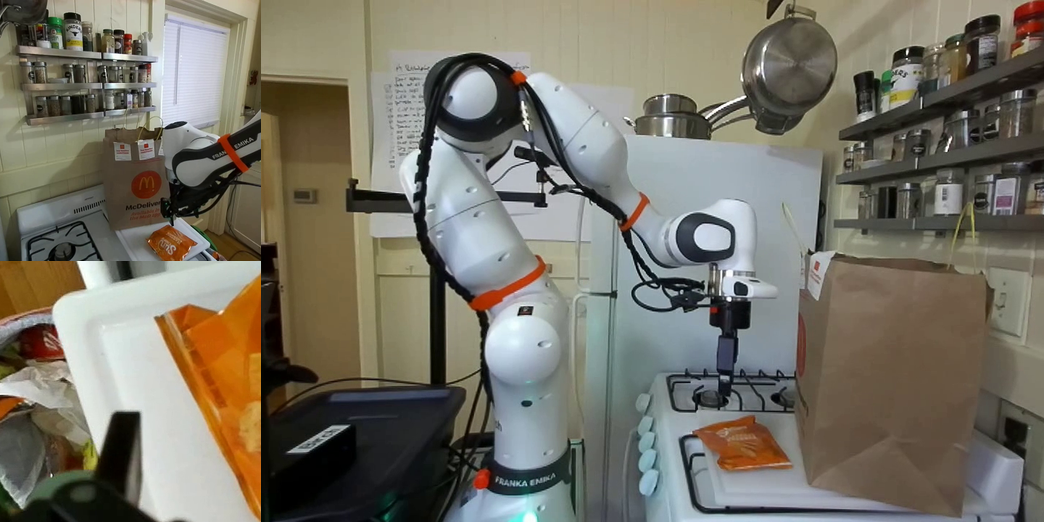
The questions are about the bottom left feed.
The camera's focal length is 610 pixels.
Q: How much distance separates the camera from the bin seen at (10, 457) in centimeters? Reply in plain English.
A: Measured from the camera, the bin seen at (10, 457) is 91.3 centimetres away.
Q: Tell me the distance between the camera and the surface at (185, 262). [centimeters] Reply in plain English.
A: The surface at (185, 262) appears at a camera distance of 32.6 centimetres.
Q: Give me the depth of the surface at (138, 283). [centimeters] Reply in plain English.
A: The distance between the camera and the surface at (138, 283) comes out to 28.5 centimetres.
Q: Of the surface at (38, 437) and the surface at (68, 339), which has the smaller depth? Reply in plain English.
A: Between the surface at (38, 437) and the surface at (68, 339), the one more in the foreground is the surface at (68, 339).
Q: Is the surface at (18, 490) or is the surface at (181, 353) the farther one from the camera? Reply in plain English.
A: Between the surface at (181, 353) and the surface at (18, 490), the one that lies farther from the camera is the surface at (18, 490).
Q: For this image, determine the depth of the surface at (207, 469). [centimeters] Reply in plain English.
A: In this image, the depth of the surface at (207, 469) is roughly 31.4 centimetres.
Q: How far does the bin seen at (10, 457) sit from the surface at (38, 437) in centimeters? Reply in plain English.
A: The distance separating the surface at (38, 437) and the bin seen at (10, 457) is roughly 7.7 centimetres.
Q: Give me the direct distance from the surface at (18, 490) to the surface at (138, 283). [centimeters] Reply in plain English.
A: Measured in 3D, the distance from the surface at (18, 490) to the surface at (138, 283) is 67.1 centimetres.
